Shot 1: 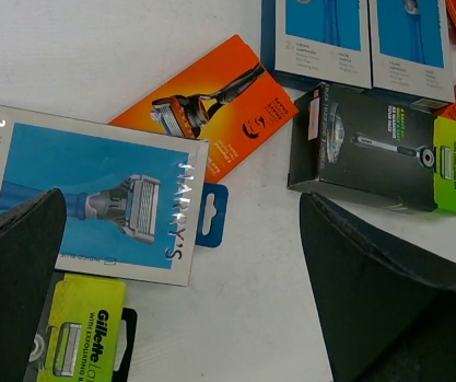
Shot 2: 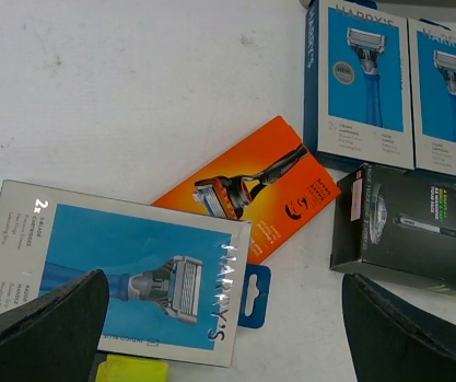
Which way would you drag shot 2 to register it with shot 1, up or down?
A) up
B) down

A

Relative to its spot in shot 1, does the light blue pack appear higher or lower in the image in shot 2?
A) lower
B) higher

A

